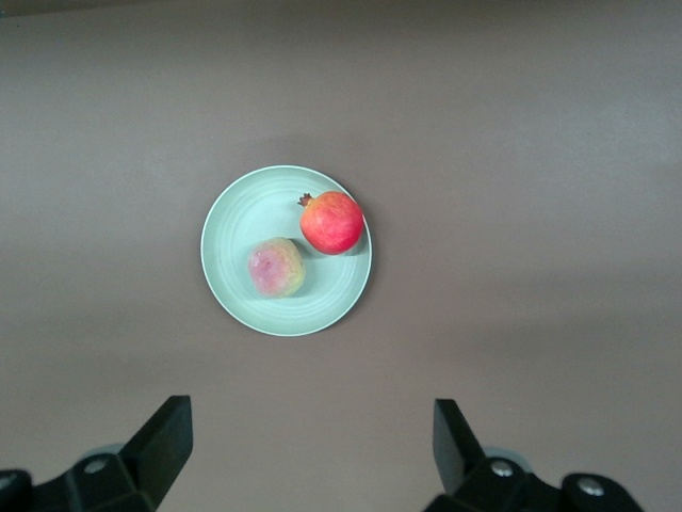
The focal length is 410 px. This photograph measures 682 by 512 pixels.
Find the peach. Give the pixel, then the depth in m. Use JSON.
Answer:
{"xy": [277, 267], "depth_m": 0.505}

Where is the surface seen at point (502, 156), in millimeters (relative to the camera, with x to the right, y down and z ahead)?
(209, -134, 542)

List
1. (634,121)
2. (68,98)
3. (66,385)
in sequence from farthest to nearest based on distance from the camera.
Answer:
1. (66,385)
2. (68,98)
3. (634,121)

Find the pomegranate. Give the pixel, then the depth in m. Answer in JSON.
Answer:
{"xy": [331, 222], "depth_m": 0.486}

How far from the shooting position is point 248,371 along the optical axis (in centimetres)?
59.6

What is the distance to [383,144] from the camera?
0.55m

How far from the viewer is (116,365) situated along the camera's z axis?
606 millimetres

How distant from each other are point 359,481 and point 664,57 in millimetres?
704

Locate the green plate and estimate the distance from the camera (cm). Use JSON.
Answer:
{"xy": [320, 299], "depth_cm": 56.9}

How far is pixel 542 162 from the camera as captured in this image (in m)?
0.54

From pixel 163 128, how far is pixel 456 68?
40.0 cm

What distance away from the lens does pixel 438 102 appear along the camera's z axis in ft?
1.77

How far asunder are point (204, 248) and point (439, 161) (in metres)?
0.33

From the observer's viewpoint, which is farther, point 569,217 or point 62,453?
point 62,453

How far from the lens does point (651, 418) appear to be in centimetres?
57.4

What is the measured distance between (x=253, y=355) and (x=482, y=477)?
1.722 ft

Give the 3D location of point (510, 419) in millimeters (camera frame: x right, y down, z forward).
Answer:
(239, 231, 584)

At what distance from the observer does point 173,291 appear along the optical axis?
588 mm

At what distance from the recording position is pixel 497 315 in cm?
56.7
